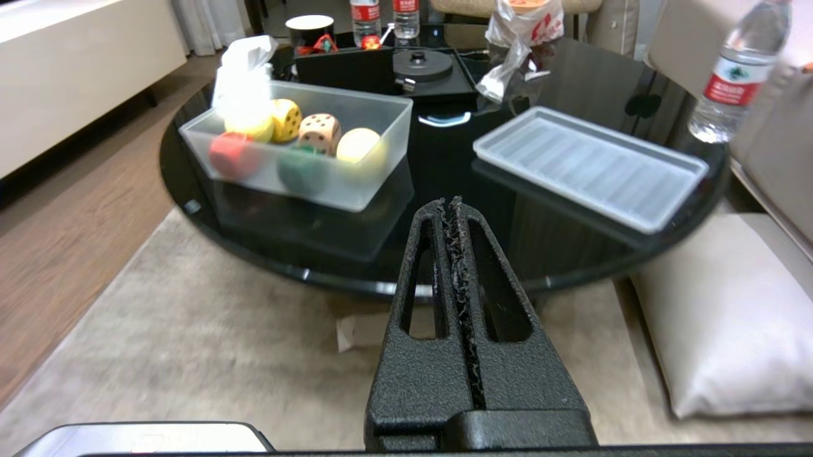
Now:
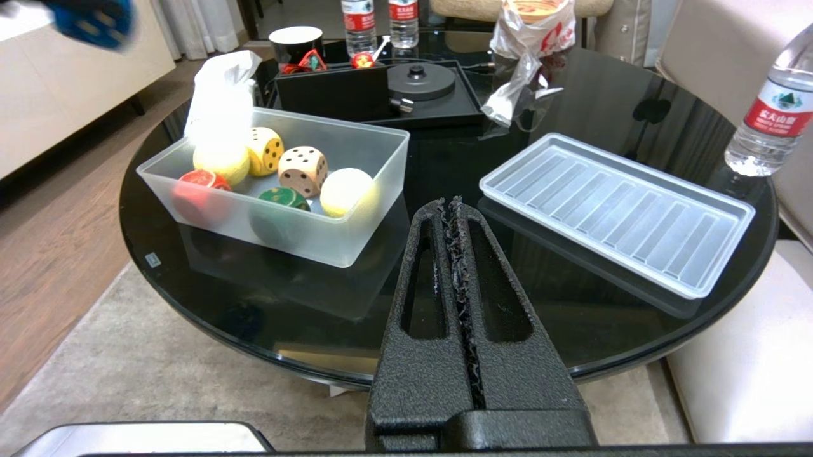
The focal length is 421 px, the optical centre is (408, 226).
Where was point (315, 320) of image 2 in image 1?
[334, 249]
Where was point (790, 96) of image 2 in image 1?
[738, 69]
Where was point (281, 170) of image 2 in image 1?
[301, 133]
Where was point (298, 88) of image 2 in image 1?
[314, 66]
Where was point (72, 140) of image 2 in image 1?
[89, 129]
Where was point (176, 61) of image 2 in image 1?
[187, 56]
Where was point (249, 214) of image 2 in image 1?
[277, 165]
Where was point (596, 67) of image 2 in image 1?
[582, 56]
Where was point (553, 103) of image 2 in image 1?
[544, 89]
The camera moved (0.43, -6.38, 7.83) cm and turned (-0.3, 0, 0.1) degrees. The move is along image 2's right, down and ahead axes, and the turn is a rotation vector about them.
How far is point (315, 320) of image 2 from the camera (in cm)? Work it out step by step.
Same point in image 1: (334, 249)
Lens distortion: small
Corrected for the turn = (334, 249) rotated by (0.3, 0, -0.1) degrees = (334, 247)
Parallax in y = 247 - 320 = -73 px
Pixels from centre = 247 - 226 = 21 px
Depth = (focal length * move down - pixels from centre * move ahead) / parallax = (421 * (-6.38) - 21 * 7.83) / (-73) = (-2685.98 - 164.43) / (-73) = -2850.41 / (-73) = 39.0 cm
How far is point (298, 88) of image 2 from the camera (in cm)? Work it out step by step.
Same point in image 1: (314, 66)
Lens distortion: small
Corrected for the turn = (314, 66) rotated by (0.3, 0, -0.1) degrees = (314, 64)
Parallax in y = 64 - 88 = -24 px
Pixels from centre = 64 - 226 = -162 px
Depth = (focal length * move down - pixels from centre * move ahead) / parallax = (421 * (-6.38) - (-162) * 7.83) / (-24) = (-2685.98 - (-1268.46)) / (-24) = -1417.52 / (-24) = 59.1 cm
